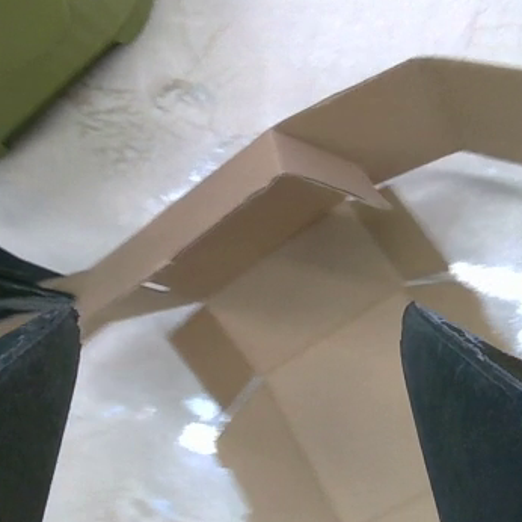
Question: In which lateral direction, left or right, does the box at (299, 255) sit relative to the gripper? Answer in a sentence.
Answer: In the photo, the box at (299, 255) is found to the right of the gripper.

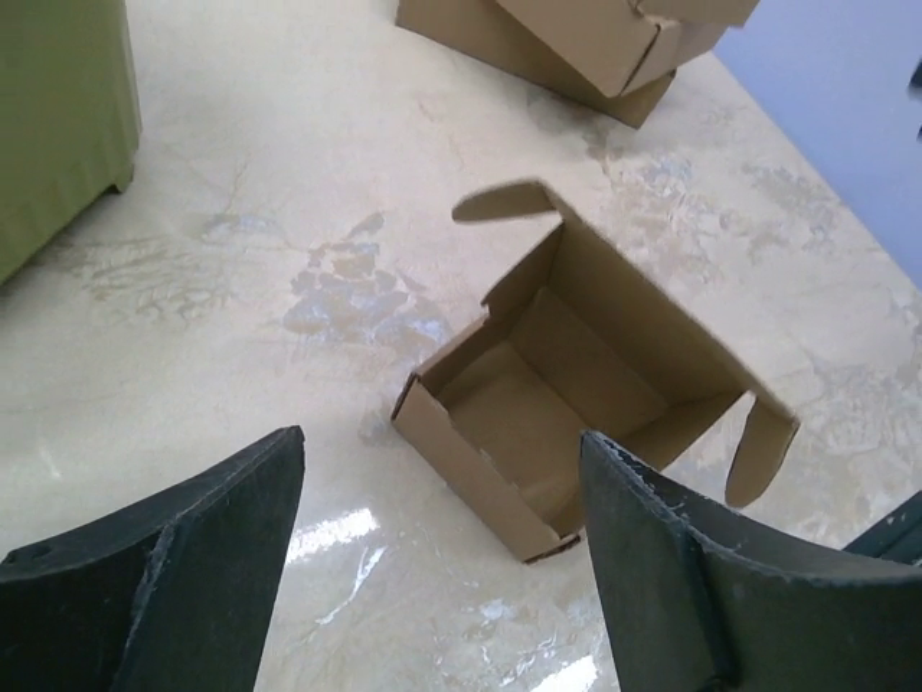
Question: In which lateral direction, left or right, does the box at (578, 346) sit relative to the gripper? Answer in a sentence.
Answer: In the photo, the box at (578, 346) is found to the right of the gripper.

